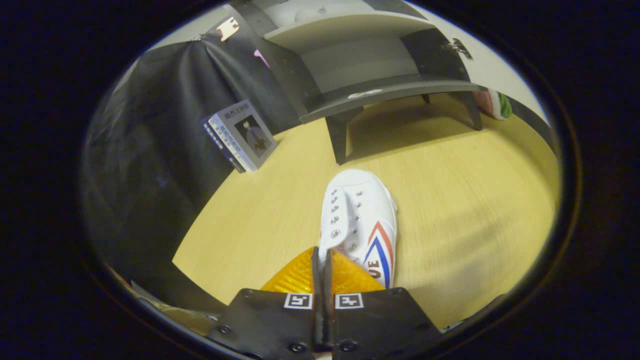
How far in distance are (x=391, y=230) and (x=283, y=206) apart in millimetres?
224

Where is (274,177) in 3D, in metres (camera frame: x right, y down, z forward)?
(-0.132, -0.028, 0.420)

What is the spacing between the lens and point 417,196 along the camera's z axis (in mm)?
203

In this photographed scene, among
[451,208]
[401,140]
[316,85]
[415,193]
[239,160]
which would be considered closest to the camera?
[451,208]

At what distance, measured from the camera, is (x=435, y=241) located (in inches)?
5.85

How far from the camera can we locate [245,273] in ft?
0.75

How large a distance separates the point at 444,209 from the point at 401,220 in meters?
0.06

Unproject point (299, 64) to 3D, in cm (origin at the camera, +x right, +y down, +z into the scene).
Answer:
(-6.0, -34.1, 28.6)

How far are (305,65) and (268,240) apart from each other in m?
0.53

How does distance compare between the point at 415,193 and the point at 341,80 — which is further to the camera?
the point at 341,80

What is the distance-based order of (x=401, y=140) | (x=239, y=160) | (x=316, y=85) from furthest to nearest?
1. (x=239, y=160)
2. (x=316, y=85)
3. (x=401, y=140)

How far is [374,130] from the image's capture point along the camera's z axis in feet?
1.22

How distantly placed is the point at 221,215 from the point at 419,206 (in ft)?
1.60

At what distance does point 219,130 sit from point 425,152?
1.766 ft

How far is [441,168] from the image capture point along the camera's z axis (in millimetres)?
212

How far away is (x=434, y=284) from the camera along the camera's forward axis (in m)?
0.11

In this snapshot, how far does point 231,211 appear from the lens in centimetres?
40.0

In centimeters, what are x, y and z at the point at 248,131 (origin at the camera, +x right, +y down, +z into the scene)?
(-24.4, -20.3, 46.4)

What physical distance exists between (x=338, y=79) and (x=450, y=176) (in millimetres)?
430

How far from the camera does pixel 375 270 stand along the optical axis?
0.12 metres

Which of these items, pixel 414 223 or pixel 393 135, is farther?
pixel 393 135

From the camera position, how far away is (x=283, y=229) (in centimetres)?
27.2

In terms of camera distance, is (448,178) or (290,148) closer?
(448,178)
